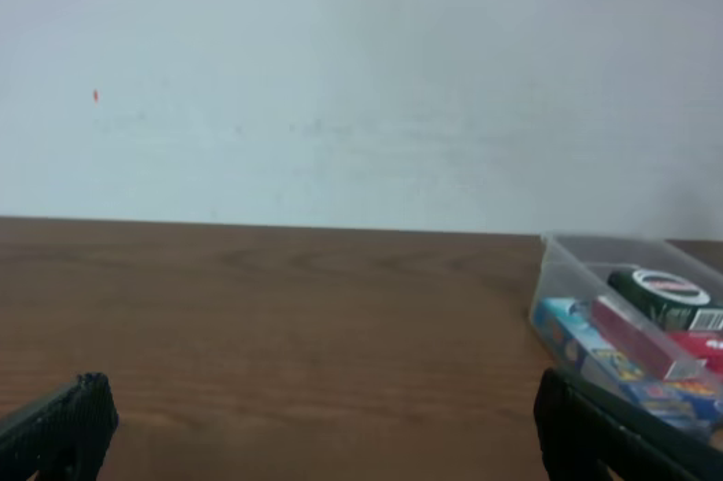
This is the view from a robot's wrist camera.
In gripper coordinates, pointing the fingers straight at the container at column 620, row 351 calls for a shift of 9.2 inches right and 6.1 inches down.
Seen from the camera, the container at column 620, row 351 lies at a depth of 13.2 inches.
